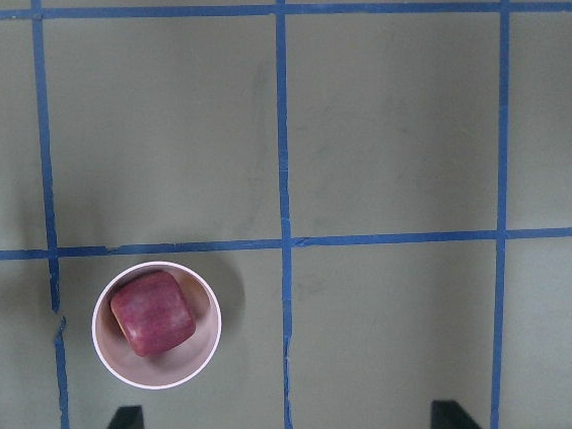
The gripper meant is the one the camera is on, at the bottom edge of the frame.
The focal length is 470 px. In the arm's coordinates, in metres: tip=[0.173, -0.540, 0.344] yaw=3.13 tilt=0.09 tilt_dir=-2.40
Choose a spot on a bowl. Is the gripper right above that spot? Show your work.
Bowl: pixel (199, 358)
Going straight down, the gripper lands at: (243, 284)
Offset right in the image ~ -0.046 m
Offset up in the image ~ -0.068 m
Image right, in the arm's axes = (cos(yaw), sin(yaw)) = (cos(3.13), sin(3.13)) = (-1.000, 0.012)
Image up, in the arm's axes = (-sin(yaw), cos(yaw)) = (-0.012, -1.000)
Move = offset right * image right + offset up * image up = -0.046 * (-1.000, 0.012) + (-0.068) * (-0.012, -1.000) = (0.047, 0.067) m
New position = tip + move = (0.173, -0.540) + (0.047, 0.067) = (0.220, -0.473) m
Distance to move = sqrt(0.047**2 + 0.067**2) = 0.082 m
Lined up (within 0.02 m)? 0.082 >= 0.02, so no
